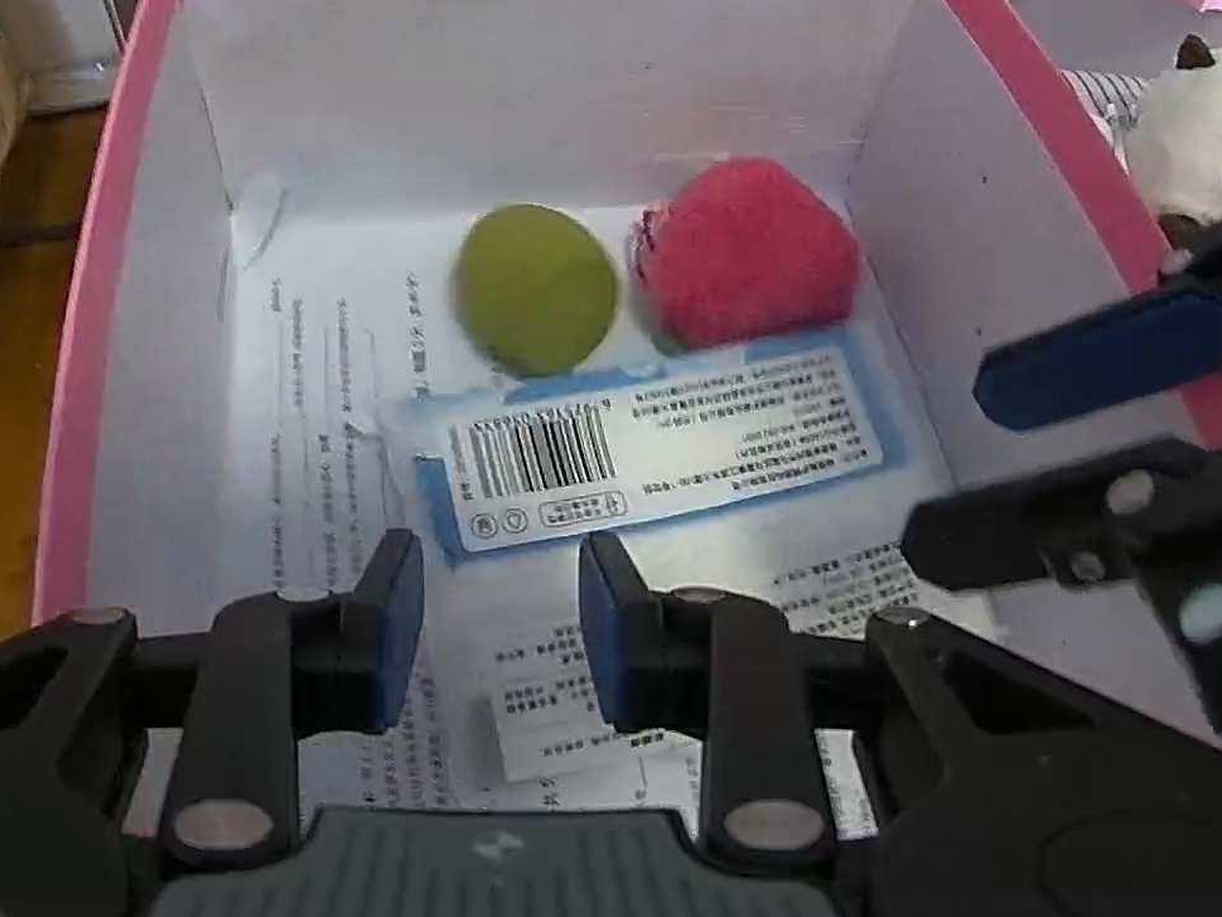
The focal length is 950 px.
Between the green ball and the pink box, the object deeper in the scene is the green ball.
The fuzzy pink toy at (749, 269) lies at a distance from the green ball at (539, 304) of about 5.8 cm.
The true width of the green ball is 4.4 cm.
